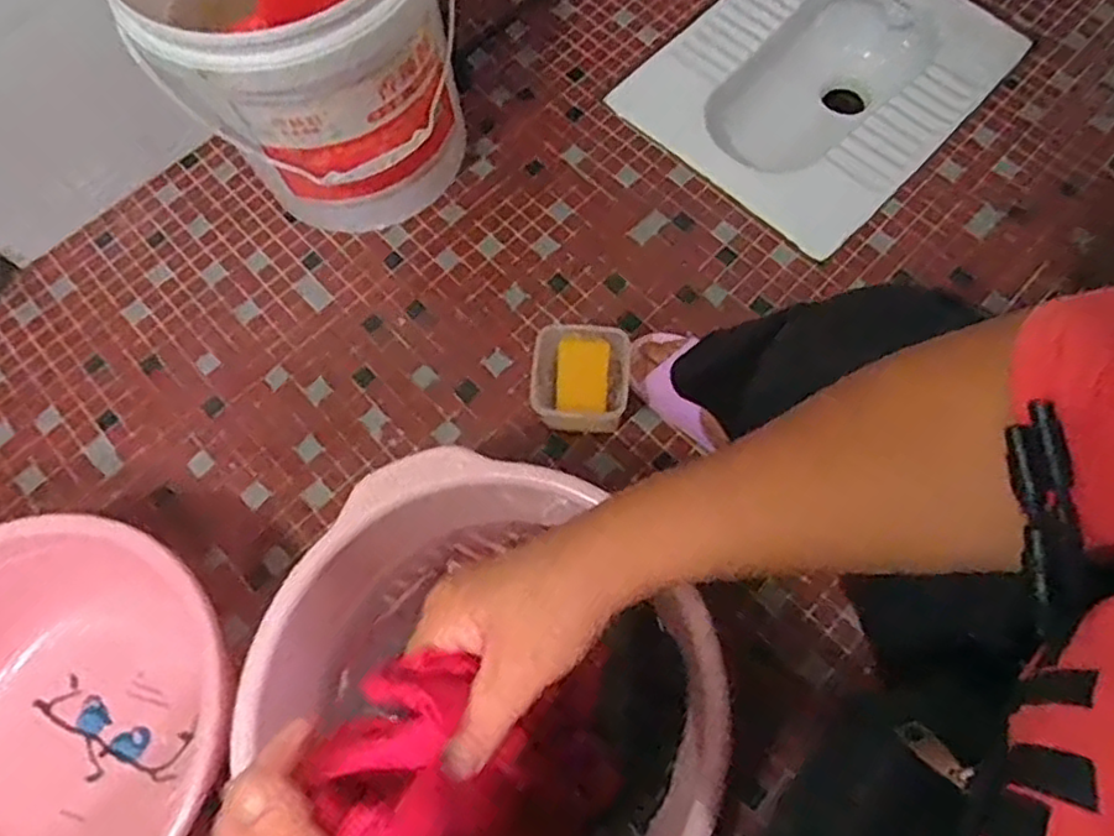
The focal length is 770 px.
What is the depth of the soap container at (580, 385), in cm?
86.1
